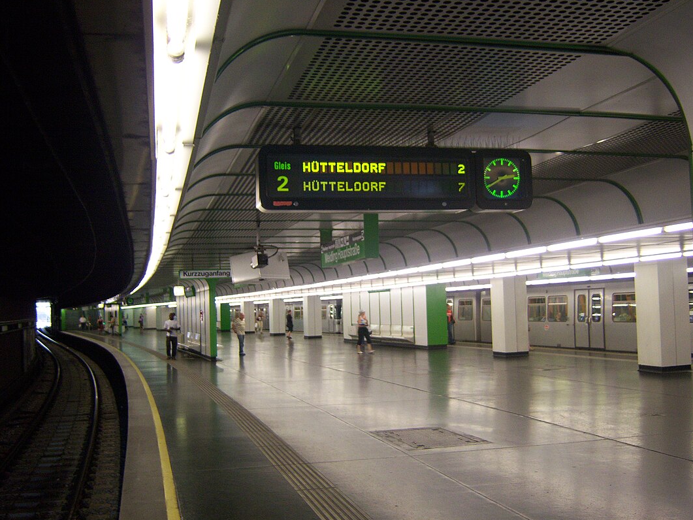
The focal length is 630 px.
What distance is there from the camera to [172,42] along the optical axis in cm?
311

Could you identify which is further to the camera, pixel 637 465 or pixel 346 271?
pixel 346 271

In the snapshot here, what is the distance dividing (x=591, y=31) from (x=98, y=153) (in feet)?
13.6

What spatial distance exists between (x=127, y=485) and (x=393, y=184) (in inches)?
143

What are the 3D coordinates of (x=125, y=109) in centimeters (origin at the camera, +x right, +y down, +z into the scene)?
(-152, -104, 432)

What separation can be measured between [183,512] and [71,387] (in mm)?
20269

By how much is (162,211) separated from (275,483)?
426 centimetres

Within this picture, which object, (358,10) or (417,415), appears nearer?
(358,10)

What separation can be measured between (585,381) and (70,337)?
154ft

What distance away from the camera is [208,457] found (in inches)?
263

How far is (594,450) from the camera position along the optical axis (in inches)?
272

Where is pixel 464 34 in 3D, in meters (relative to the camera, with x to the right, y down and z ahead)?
(0.82, -1.56, 4.34)

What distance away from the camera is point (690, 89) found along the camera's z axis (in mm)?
3770

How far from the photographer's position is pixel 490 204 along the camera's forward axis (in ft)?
19.6

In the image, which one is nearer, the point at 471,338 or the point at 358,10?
the point at 358,10

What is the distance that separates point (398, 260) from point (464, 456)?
13163mm

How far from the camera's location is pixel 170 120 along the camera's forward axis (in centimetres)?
453

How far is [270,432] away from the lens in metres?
8.15

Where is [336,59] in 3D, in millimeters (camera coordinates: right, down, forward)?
(-80, -1523, 4760)

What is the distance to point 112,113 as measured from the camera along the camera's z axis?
4420 millimetres

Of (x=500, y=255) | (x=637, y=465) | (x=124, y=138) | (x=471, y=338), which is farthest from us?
(x=471, y=338)

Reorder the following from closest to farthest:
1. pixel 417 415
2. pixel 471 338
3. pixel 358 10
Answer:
pixel 358 10 < pixel 417 415 < pixel 471 338

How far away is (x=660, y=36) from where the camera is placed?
407 centimetres
